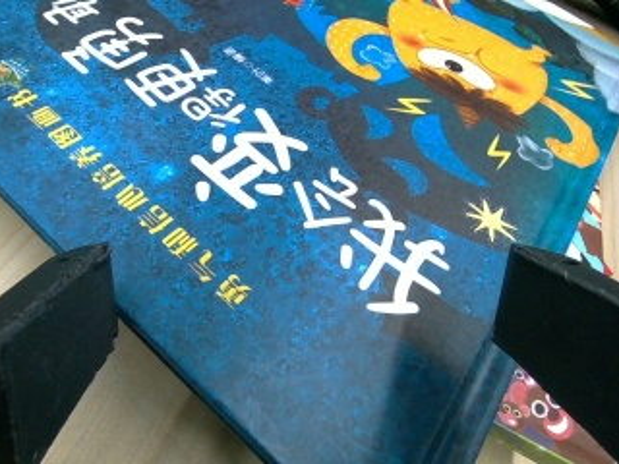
Which sits closer to the camera, the blue book at (x=265, y=194) or the point at (x=78, y=20), in this frame? -> the blue book at (x=265, y=194)
depth check: the point at (x=521, y=55) vs the point at (x=438, y=430), which is farther -> the point at (x=521, y=55)
Which is further into the scene, the point at (x=432, y=256) or the point at (x=467, y=445)? -> the point at (x=432, y=256)
From the camera, how far is the point at (x=41, y=37)? Roughly is fine. -> 145 mm
Find the real distance, not the image one, between the blue book at (x=265, y=194) and the point at (x=467, y=445). Roughly is fine. -> 80 mm
Depth reading at the point at (x=420, y=205)? Roughly is fine. -> 142 mm
what's the real distance the point at (x=41, y=37) to the point at (x=78, y=20)
Roughly is fine. -> 17 mm
How far is the point at (x=432, y=256) located from the point at (x=438, y=430)? Roughly is fine. -> 49 mm
